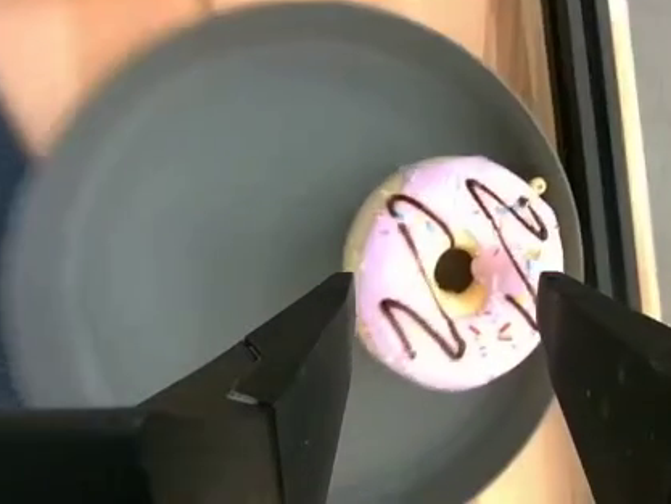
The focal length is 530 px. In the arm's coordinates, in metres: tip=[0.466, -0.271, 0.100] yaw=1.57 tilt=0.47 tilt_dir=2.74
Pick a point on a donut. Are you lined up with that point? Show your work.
Donut: pixel (451, 252)
Where the gripper would land: (400, 281)
Error right in the picture ≈ 0.020 m
Error up in the picture ≈ 0.009 m
Picture right, in the arm's axes = (cos(yaw), sin(yaw)) = (cos(1.57), sin(1.57)) = (0.001, 1.000)
Picture up, in the arm's axes = (-sin(yaw), cos(yaw)) = (-1.000, 0.001)
Move = error right * picture right + error up * picture up = 0.020 * (0.001, 1.000) + 0.009 * (-1.000, 0.001) = (-0.009, 0.020) m
New position = tip + move = (0.466, -0.271) + (-0.009, 0.020) = (0.457, -0.251) m
Length of the move = sqrt((-0.009)^2 + 0.020^2) = 0.022 m
Lined up (within 0.02 m)? 0.022 >= 0.02, so no
